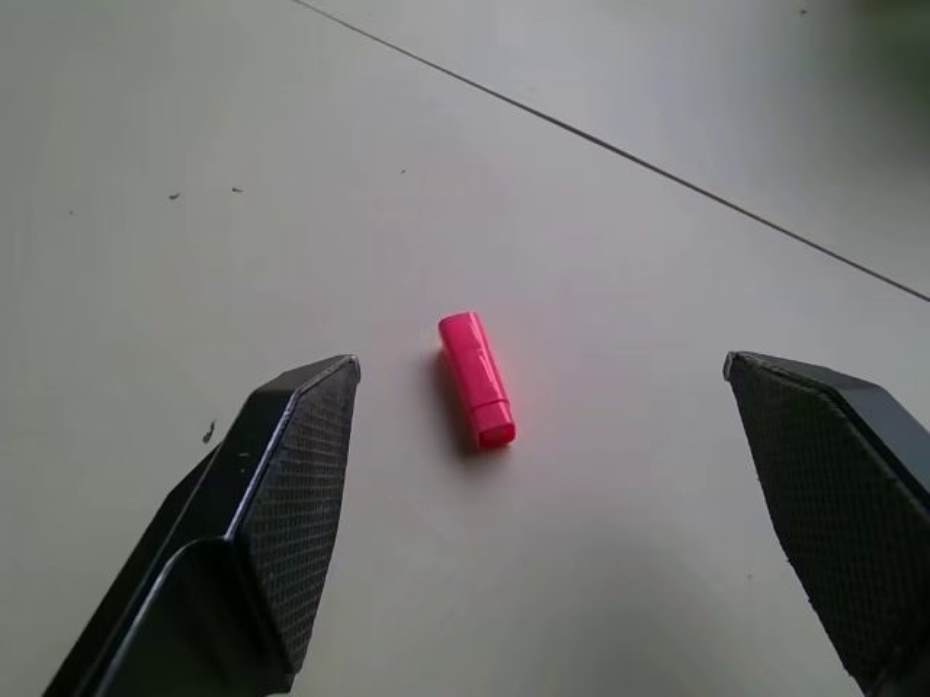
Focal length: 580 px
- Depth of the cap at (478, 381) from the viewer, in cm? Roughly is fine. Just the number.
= 13
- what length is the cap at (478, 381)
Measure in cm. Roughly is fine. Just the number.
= 3
